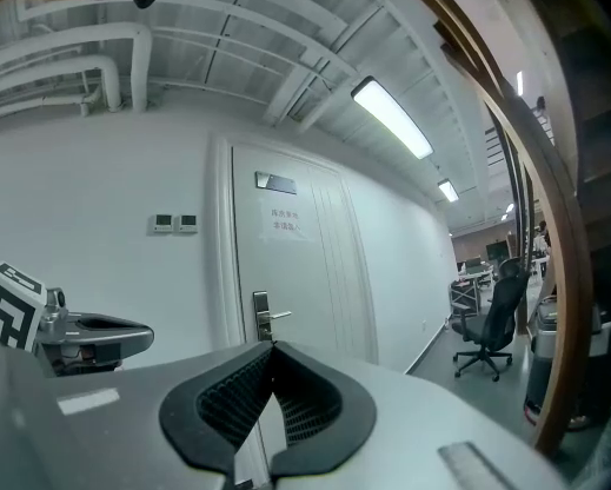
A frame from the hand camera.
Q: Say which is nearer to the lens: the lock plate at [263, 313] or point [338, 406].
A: point [338, 406]
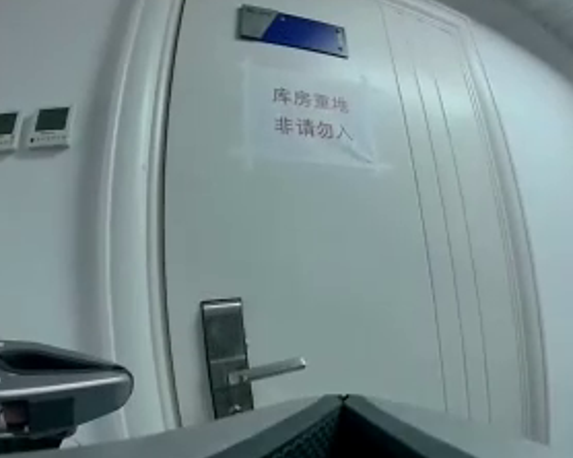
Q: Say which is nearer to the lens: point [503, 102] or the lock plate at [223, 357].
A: lock plate at [223, 357]
